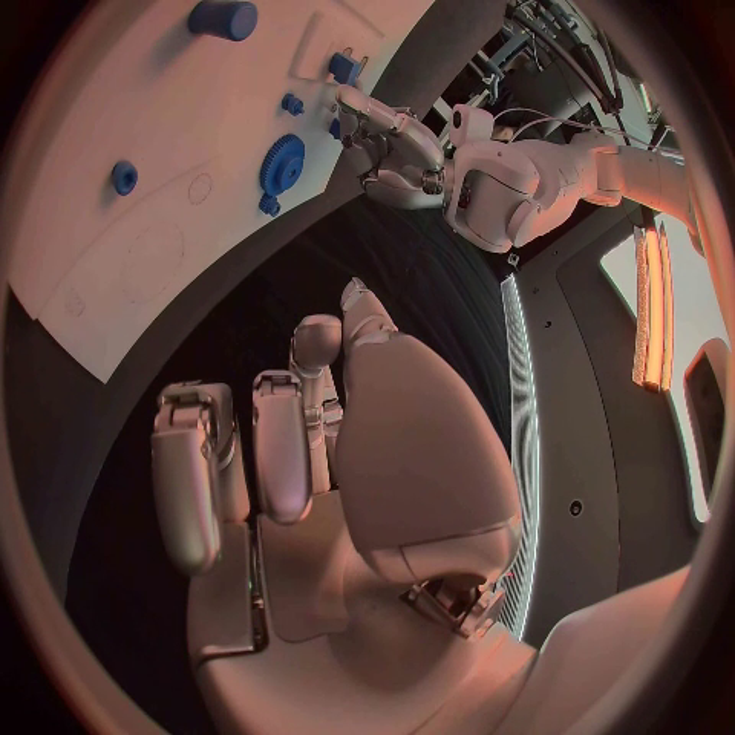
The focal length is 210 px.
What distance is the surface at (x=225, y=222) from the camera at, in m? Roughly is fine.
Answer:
0.17 m, roughly.
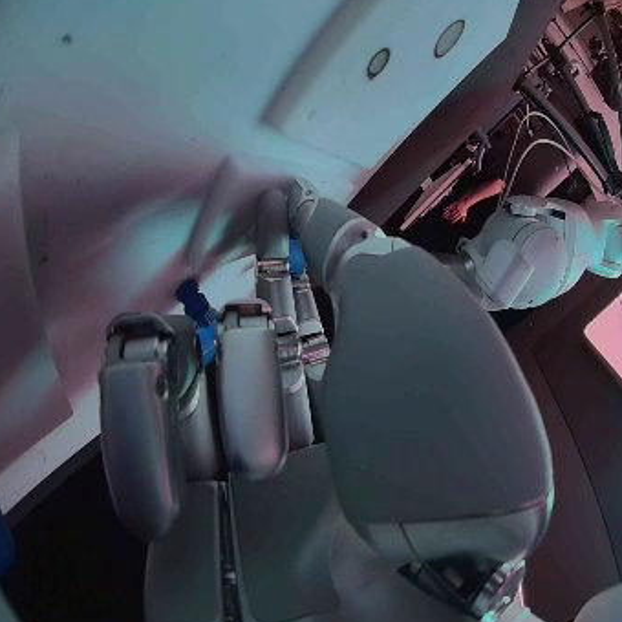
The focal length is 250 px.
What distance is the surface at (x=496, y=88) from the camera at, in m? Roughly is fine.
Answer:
0.24 m, roughly.
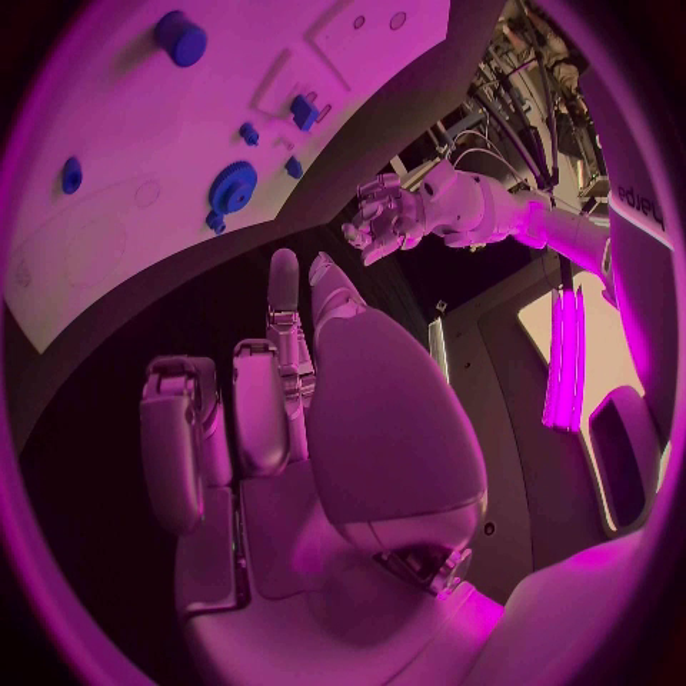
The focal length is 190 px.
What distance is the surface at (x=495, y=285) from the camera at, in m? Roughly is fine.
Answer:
2.18 m, roughly.
